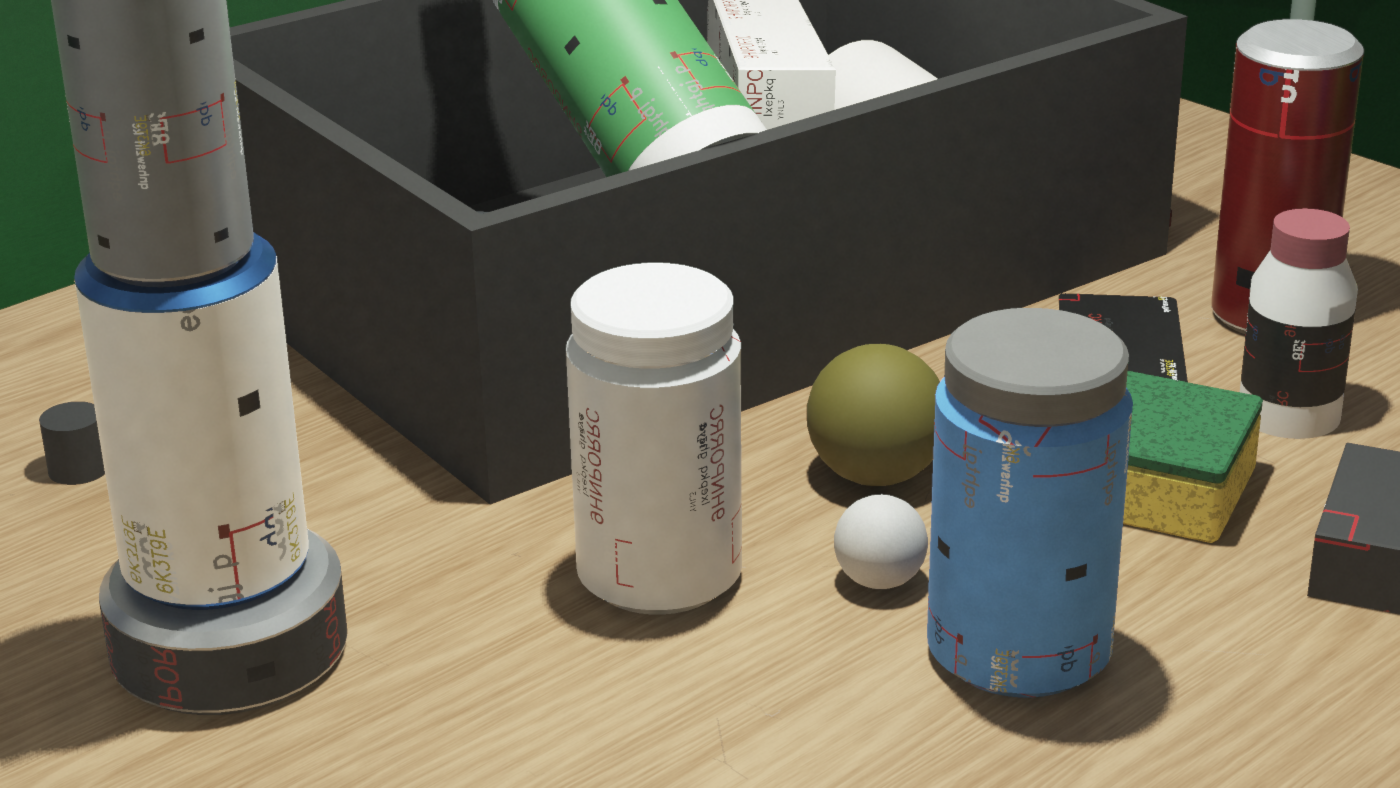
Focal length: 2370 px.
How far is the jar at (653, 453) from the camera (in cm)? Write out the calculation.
Physical size ≈ 12.8 cm
Edge pixels: (652, 263), (655, 614)
Apparent size = √((655 - 652)² + (614 - 263)²) = 351 px
Distance = focal length · physical size / apparent size = 2370 · 12.8 / 351 = 86.4 cm
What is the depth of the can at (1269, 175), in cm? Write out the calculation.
Physical size ≈ 5.2 cm
Edge pixels: (1224, 171), (1346, 183)
Apparent size = √((1346 - 1224)² + (183 - 171)²) = 123 px
Distance = focal length · physical size / apparent size = 2370 · 5.2 / 123 = 100.2 cm
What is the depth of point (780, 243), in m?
0.983
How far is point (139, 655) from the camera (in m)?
0.814
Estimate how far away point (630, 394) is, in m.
0.824
